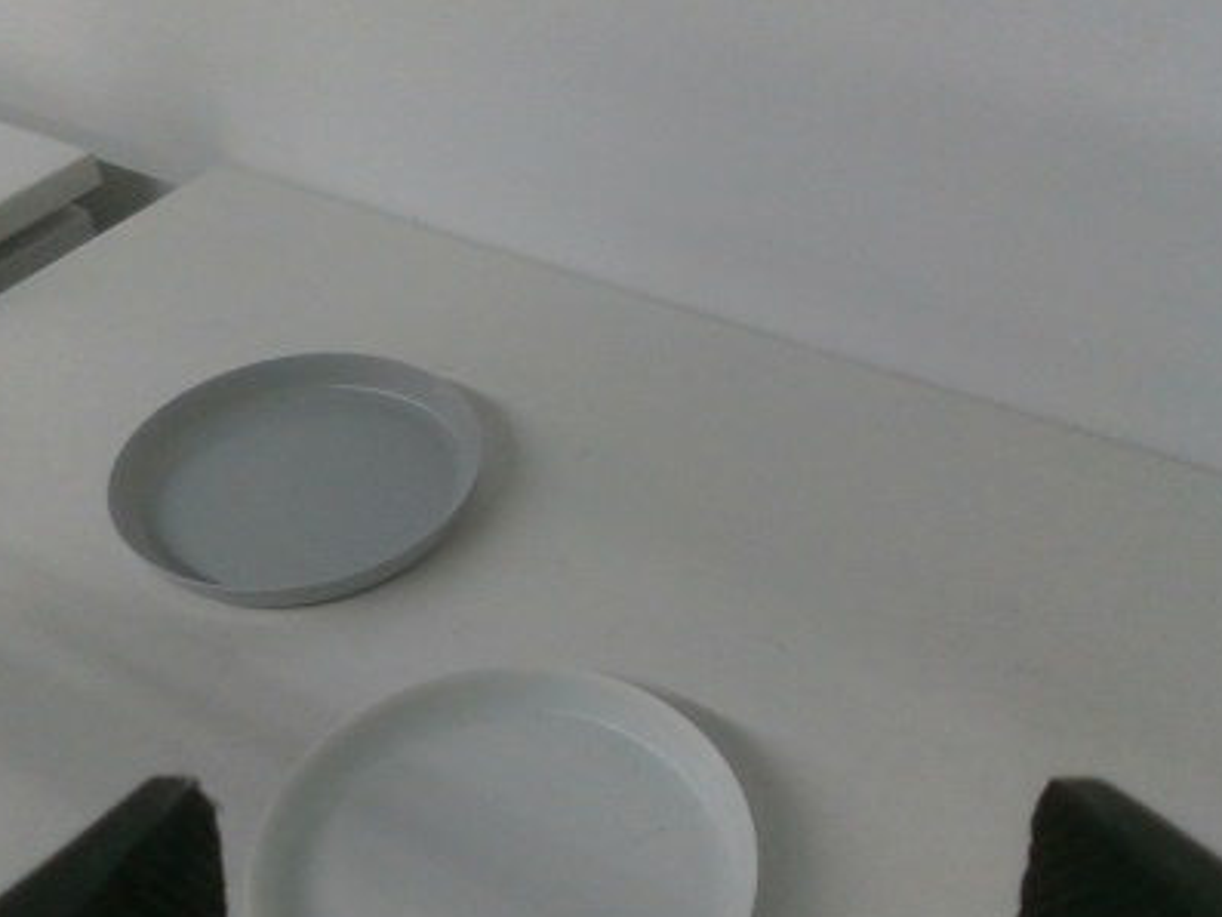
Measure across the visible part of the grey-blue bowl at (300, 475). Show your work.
Real size ≈ 18.5 cm
Edge pixels: (109, 481), (478, 481)
Size in pixels = 478 − 109 = 369 px
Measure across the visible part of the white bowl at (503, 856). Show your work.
Real size ≈ 18.6 cm
Edge pixels: (253, 861), (758, 861)
Size in pixels = 758 − 253 = 505 px
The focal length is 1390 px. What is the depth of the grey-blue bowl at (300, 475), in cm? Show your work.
Depth = focal length × real size ÷ size in pixels = 1390 × 18.5 ÷ 369 = 69.7 cm
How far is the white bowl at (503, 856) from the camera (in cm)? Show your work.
Depth = focal length × real size ÷ size in pixels = 1390 × 18.6 ÷ 505 = 51.2 cm
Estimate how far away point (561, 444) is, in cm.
71.3
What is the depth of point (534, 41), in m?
0.746
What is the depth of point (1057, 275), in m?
0.657
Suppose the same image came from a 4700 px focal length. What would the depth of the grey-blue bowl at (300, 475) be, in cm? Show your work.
Depth = focal length × real size ÷ size in pixels = 4700 × 18.5 ÷ 369 = 235.6 cm
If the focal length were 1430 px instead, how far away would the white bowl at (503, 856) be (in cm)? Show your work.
Depth = focal length × real size ÷ size in pixels = 1430 × 18.6 ÷ 505 = 52.7 cm
